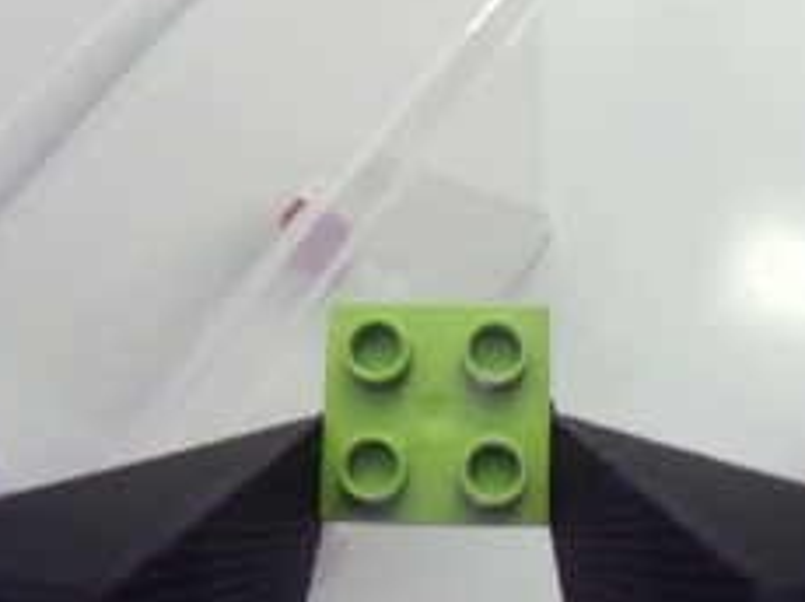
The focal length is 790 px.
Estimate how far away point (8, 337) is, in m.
0.326
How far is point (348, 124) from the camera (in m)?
0.478
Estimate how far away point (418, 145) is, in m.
0.245
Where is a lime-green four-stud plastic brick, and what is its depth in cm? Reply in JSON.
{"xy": [439, 369], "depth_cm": 10.2}
